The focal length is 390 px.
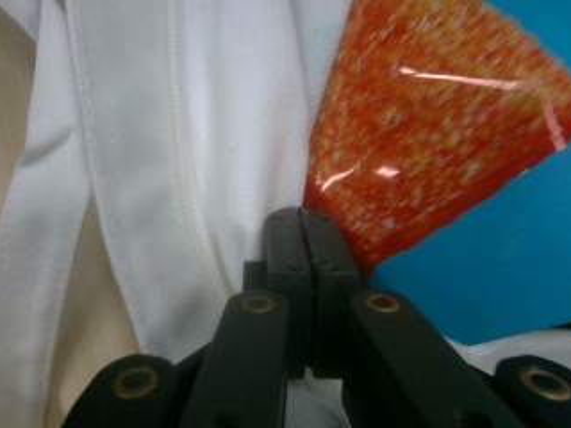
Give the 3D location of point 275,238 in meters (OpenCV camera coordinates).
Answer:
(-0.002, 0.006, 0.090)

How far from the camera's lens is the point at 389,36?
0.099 metres

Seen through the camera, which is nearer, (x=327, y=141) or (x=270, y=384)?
(x=270, y=384)

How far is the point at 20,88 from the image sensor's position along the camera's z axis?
17.4cm

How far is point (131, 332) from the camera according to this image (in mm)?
154

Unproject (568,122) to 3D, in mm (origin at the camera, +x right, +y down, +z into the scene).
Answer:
(58, -19, 83)

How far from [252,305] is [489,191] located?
0.058m

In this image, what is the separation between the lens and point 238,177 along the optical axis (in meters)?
0.103

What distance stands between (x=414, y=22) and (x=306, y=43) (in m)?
0.027

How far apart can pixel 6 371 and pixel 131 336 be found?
0.144 ft

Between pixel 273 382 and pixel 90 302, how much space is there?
130 millimetres

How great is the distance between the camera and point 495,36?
0.304ft

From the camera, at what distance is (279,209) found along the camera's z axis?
0.344 feet

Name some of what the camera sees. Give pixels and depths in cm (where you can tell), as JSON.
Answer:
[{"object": "orange speckled packet", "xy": [427, 125], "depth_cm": 9.4}, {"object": "blue pack", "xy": [541, 222]}, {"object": "strap", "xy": [24, 268]}]

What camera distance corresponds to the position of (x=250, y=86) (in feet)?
0.324

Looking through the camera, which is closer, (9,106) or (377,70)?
(377,70)

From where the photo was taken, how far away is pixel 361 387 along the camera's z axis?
0.067 metres

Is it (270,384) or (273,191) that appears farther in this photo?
(273,191)
